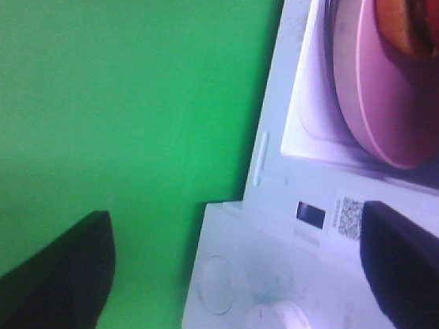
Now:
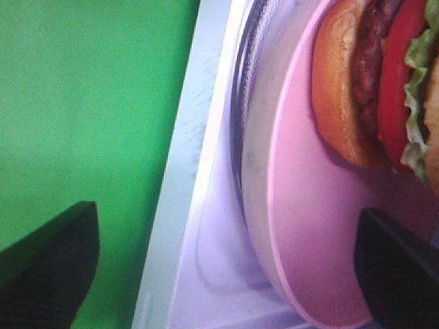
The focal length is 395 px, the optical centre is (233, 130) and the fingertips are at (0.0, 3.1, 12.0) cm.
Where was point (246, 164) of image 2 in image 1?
[339, 32]
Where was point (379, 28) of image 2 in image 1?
out of view
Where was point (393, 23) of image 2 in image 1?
out of view
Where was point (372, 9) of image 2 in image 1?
out of view
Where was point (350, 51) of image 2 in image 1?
out of view
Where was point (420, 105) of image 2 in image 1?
out of view
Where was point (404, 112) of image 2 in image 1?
out of view
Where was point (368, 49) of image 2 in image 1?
out of view
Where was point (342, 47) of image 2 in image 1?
out of view
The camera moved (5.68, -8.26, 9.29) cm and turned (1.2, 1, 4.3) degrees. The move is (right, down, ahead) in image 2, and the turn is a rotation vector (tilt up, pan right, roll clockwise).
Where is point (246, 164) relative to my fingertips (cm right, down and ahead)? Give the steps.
Same point in image 1: (339, 32)
Lens distortion: small
Corrected for the turn = (339, 32) rotated by (-1.2, -1, -4.3) degrees = (324, 34)
Disparity in y = 34 - 164 = -130 px
Pixels from centre = 34 - 130 = -96 px
Depth = (focal length * move down - pixels from centre * move ahead) / disparity = (395 * (-8.26) - (-96) * 9.29) / (-130) = (-3262.7 - (-891.84)) / (-130) = -2370.86 / (-130) = 18.2 cm
Right of the camera = (x - centre x) * depth / focal length = (246 - 233) * 18.2 / 395 = 0.6 cm
Down from the camera = (y - centre y) * depth / focal length = (164 - 130) * 18.2 / 395 = 1.6 cm
From the fingertips = (right, down, depth) - fingertips = (0.6, 1.6, 18.2) - (0.0, 3.1, 12.0) = (0.6, -1.5, 6.2) cm
Would closing now pinch that exact spot? no
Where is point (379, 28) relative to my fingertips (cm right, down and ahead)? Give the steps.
Same point in image 1: out of view, so can't triangulate
Estimated depth ≈ 17.6 cm
Right of the camera = (x - centre x) * depth / focal length = (379 - 233) * 17.6 / 395 = 6.5 cm
Down from the camera = (y - centre y) * depth / focal length = (28 - 130) * 17.6 / 395 = -4.5 cm
From the fingertips = (right, down, depth) - fingertips = (6.5, -4.5, 17.6) - (0.0, 3.1, 12.0) = (6.5, -7.6, 5.6) cm
Would closing now pinch that exact spot? no
